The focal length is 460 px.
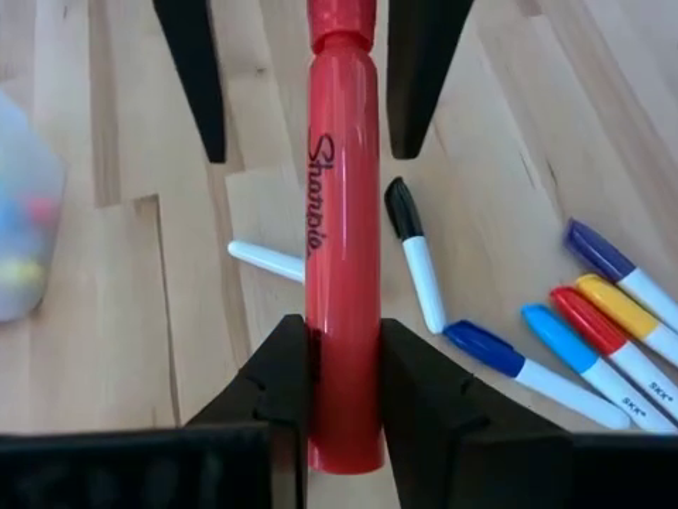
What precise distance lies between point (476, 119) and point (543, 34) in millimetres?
77

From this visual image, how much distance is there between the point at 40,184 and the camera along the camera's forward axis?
0.263 metres

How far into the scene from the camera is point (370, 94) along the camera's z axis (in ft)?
0.346

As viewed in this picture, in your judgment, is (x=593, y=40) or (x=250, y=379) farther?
(x=593, y=40)

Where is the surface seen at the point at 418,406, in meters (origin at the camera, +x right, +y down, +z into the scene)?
(0.012, 0.024, 0.072)

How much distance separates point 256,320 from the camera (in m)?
0.250

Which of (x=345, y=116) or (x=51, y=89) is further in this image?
(x=51, y=89)

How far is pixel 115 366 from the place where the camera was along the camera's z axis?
246 mm

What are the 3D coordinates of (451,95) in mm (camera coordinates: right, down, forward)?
(69, -99, 291)

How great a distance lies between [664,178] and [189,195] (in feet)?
0.890

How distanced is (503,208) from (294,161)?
0.125 meters

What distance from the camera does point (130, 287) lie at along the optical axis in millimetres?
262

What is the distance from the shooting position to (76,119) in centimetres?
30.8

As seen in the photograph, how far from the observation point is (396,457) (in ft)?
0.278

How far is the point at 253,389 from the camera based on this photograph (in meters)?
0.069

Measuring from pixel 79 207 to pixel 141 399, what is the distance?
0.435 feet

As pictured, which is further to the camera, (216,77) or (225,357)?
(225,357)
